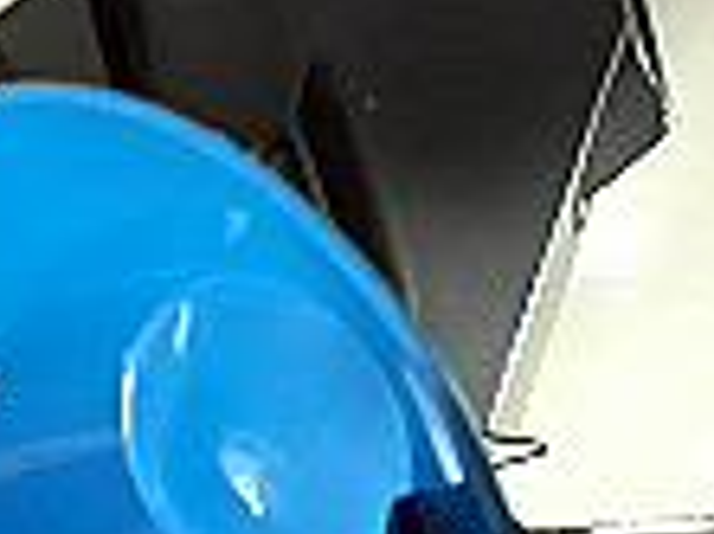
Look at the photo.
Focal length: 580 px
ok so the point at (125, 16) and the bright blue bowl at (99, 363), which one is further away from the camera in this shot
The point at (125, 16).
which one is more distant the point at (569, 434) or the point at (286, 157)
The point at (569, 434).
Camera-to-point at (241, 382) range? [cm] A rough figure will do.
18 cm.
